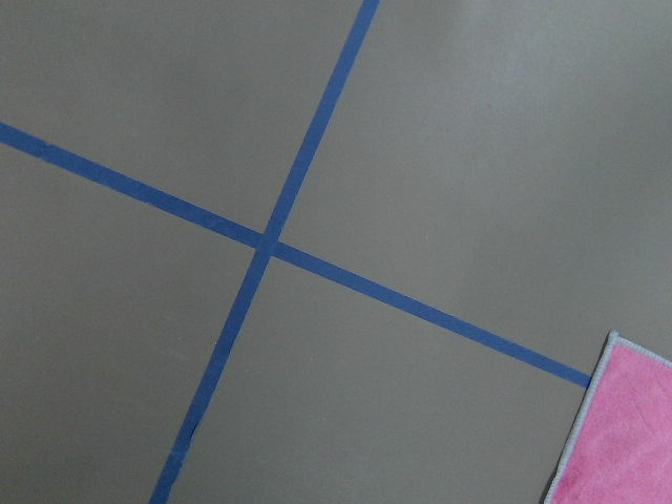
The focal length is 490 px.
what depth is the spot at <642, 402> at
Looks like 400 mm.

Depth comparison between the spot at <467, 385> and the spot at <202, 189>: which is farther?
The spot at <467, 385>, I'd say.

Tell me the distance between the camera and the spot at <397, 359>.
Depth: 335 mm.

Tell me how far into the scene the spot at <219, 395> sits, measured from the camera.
Close to 303 mm.

